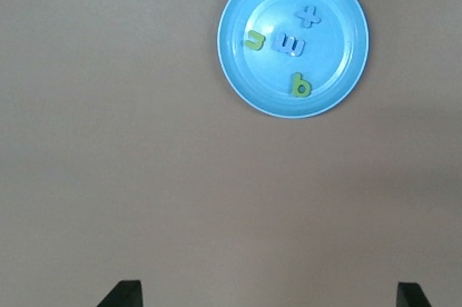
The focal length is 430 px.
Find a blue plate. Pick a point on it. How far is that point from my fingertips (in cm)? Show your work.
Where the fingertips would meet: pixel (269, 306), depth ≈ 16.4 cm
Blue plate: pixel (294, 36), depth ≈ 58.7 cm
Ahead = object depth - fingertip depth = 58.7 - 16.4 = 42.3 cm
Right of the fingertips ≈ 0.8 cm
Down from the fingertips ≈ -20.9 cm
Total distance = sqrt(ahead^2 + right^2 + down^2) = sqrt(42.3^2 + 0.8^2 + (-20.9)^2) = 47.2 cm
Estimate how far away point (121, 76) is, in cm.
60.6
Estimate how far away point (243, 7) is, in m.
0.574
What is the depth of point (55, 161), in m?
0.633
